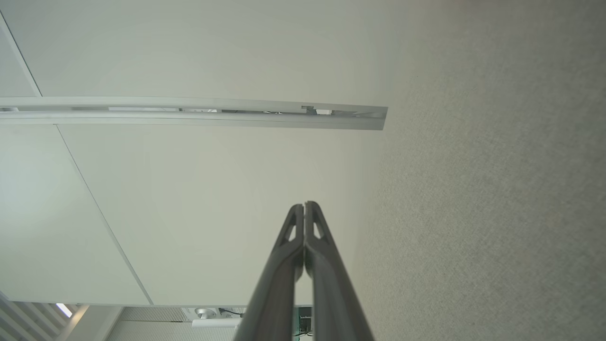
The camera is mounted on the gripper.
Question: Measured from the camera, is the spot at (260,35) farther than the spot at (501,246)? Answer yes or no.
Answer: Yes.

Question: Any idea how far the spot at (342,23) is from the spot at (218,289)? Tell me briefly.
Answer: Just about 111.9cm.

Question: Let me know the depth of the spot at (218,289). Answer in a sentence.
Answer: I'd say 107.9cm.

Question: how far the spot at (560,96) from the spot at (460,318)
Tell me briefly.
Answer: 19.3cm

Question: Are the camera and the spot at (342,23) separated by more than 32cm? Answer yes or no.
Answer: Yes.

